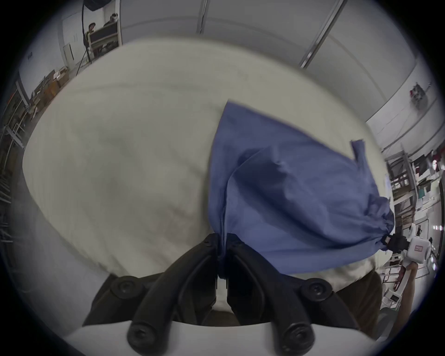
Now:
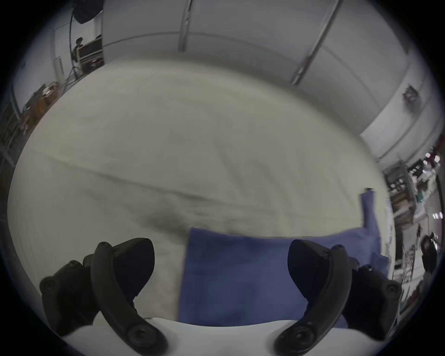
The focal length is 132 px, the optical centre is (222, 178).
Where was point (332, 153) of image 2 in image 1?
[324, 105]
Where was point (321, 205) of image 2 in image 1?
[311, 120]
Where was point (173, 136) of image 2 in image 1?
[214, 70]
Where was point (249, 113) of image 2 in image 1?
[260, 69]
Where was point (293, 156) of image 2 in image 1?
[290, 93]
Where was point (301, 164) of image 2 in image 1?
[296, 98]
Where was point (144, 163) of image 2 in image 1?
[199, 77]
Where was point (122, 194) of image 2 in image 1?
[186, 85]
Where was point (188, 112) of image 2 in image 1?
[221, 63]
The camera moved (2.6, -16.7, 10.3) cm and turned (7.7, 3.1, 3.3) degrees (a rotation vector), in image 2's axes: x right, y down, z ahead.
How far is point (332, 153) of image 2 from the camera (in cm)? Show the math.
Same point in image 1: (324, 105)
Lens distortion: too large to triangulate
Depth by eye ≈ 28.7 cm
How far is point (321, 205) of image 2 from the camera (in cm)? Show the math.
Same point in image 1: (311, 120)
Lens distortion: too large to triangulate
Depth by eye ≈ 18.7 cm
